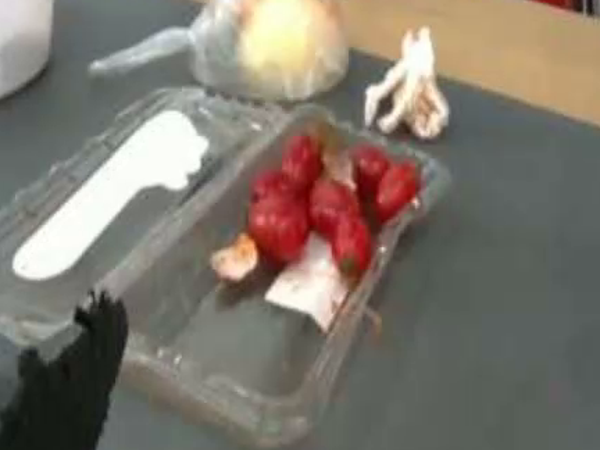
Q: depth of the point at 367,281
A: I'd estimate 13.6 inches.
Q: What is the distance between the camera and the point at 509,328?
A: Around 13.3 inches.
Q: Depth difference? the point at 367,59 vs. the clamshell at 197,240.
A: I'd say 8.2 inches.
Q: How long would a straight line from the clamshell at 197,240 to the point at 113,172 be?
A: Just about 2.8 inches.
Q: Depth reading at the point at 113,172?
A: Its depth is about 16.0 inches.
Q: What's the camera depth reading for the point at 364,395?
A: Estimated at 11.8 inches.
